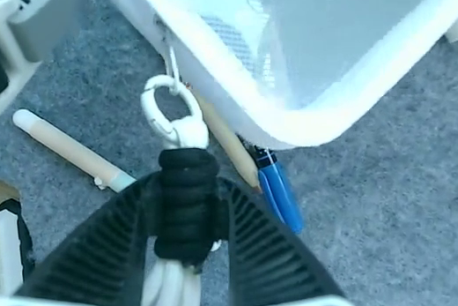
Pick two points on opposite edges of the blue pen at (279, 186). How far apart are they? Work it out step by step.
True span ≈ 1.5 cm
Endpoints: (264, 193), (289, 183)
Span in pixels = √((289 - 264)² + (193 - 183)²) = 27 px
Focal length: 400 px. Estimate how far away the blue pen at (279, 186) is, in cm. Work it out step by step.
Depth = focal length × true span / span in pixels = 400 × 1.5 / 27 = 22.2 cm
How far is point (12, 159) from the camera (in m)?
0.24
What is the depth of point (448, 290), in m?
0.22
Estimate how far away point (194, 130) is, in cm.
12.8
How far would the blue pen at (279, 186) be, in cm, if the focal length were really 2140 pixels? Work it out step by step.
Depth = focal length × true span / span in pixels = 2140 × 1.5 / 27 = 118.9 cm
